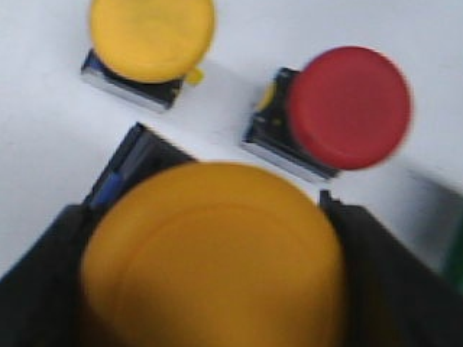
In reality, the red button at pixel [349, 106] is 4 centimeters wide.
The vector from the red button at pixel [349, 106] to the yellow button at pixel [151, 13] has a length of 7 centimeters.
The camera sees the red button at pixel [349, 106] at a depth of 21 centimeters.
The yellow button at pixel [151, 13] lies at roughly 21 centimeters from the camera.
